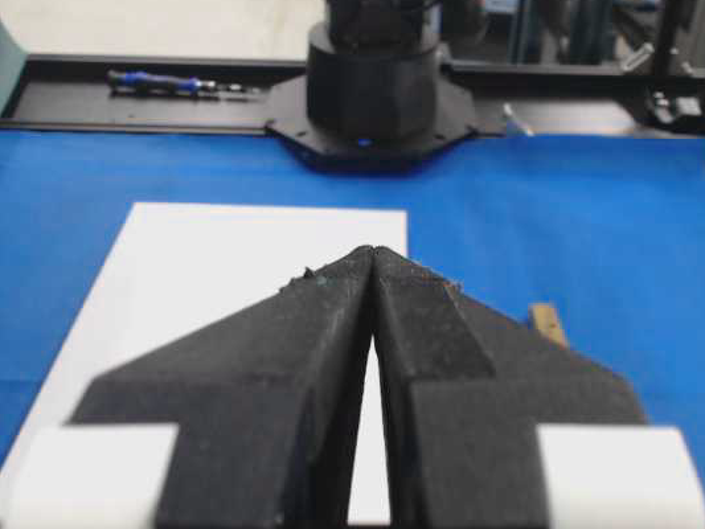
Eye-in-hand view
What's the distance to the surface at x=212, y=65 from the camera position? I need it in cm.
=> 92.8 cm
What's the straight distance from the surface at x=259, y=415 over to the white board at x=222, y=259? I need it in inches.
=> 22.6 in
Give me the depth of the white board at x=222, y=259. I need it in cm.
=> 62.8 cm
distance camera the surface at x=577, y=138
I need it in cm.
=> 78.2 cm
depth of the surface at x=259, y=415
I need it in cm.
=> 6.1 cm
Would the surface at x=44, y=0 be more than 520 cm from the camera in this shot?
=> no
